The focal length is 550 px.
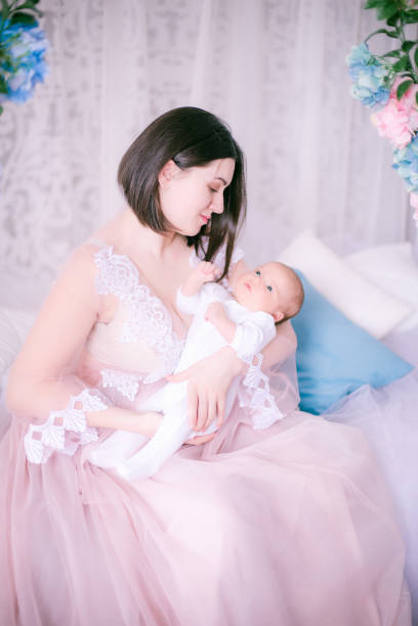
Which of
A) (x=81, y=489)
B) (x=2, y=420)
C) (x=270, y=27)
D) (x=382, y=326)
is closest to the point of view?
(x=81, y=489)

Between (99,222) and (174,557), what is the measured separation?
5.34 feet

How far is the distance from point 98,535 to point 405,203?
8.79 ft

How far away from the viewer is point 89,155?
7.79 ft

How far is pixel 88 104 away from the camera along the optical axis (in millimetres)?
2305

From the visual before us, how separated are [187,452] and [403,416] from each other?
72cm

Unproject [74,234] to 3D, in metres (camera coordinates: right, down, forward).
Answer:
(-0.59, -0.34, 2.43)

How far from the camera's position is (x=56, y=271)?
2.39 metres

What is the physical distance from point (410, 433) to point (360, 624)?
1.89 ft

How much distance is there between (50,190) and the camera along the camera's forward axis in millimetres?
2281

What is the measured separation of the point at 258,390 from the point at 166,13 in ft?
5.78

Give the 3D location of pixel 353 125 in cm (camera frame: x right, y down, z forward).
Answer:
(78, -101, 299)

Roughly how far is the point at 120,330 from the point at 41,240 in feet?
3.50

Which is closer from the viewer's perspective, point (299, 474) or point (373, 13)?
point (299, 474)

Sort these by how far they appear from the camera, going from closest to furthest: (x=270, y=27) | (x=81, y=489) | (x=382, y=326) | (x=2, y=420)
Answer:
1. (x=81, y=489)
2. (x=2, y=420)
3. (x=382, y=326)
4. (x=270, y=27)

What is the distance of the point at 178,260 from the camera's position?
1.67m

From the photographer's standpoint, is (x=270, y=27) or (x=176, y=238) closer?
(x=176, y=238)

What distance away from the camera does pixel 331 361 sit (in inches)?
76.0

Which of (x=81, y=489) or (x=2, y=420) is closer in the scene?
(x=81, y=489)

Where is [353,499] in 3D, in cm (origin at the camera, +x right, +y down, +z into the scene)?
(35, 46, 135)

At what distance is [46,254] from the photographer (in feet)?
7.73

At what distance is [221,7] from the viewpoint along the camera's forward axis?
8.04 ft

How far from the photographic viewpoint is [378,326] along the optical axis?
2109 mm
